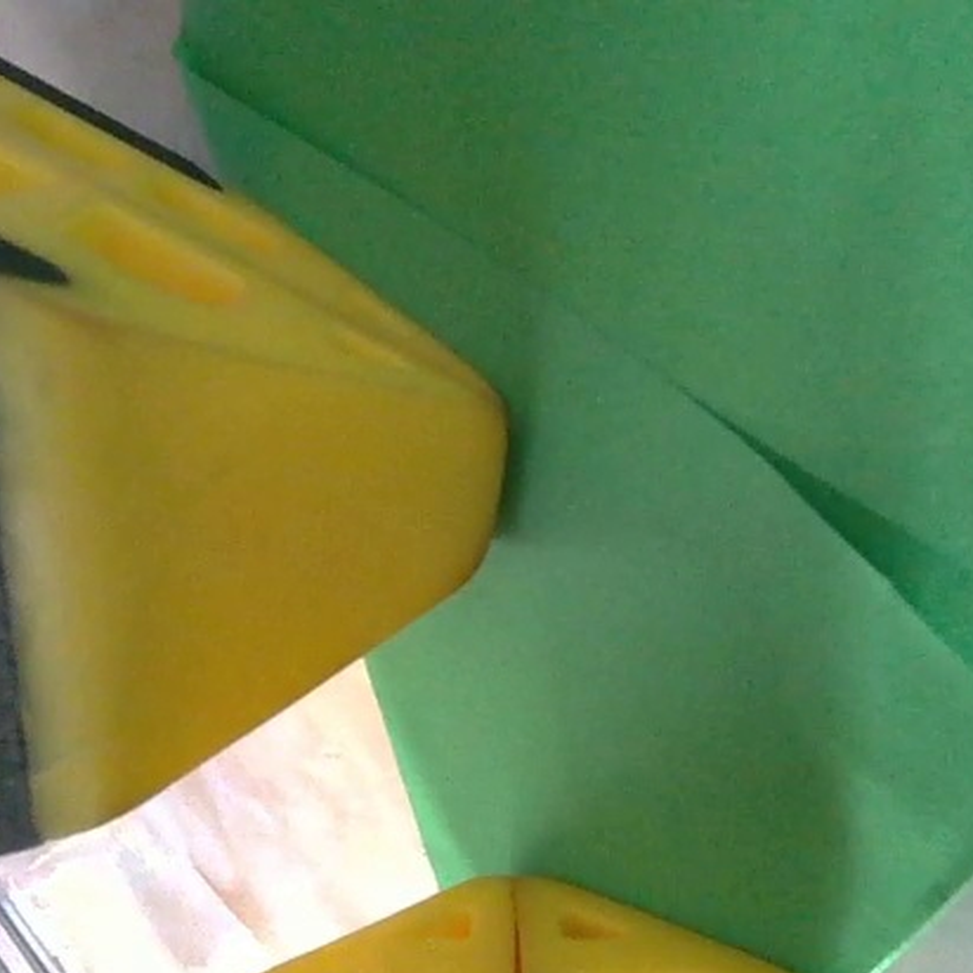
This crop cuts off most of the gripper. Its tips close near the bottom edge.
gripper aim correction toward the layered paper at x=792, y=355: right by 17 mm / up by 59 mm
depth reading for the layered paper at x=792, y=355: 59 mm
